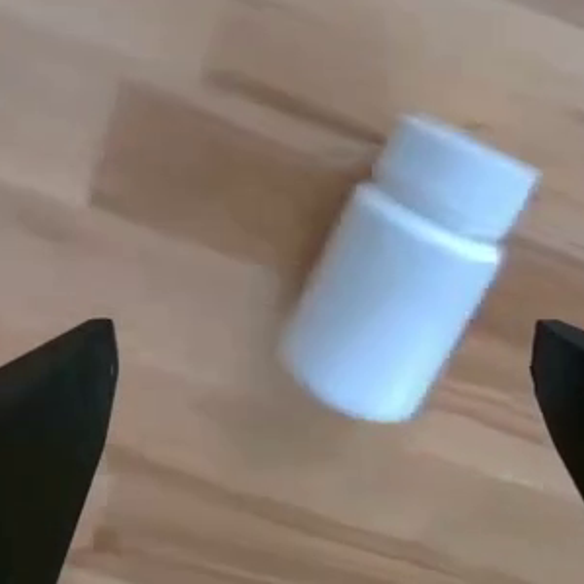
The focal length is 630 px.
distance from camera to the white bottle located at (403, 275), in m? about 0.145 m
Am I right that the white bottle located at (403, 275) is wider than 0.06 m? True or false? false
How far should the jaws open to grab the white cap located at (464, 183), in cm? about 2.0 cm
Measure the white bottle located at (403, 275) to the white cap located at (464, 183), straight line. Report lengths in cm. about 2.4 cm
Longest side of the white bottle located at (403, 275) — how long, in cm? about 7.1 cm
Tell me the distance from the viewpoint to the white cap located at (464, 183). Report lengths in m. about 0.140 m
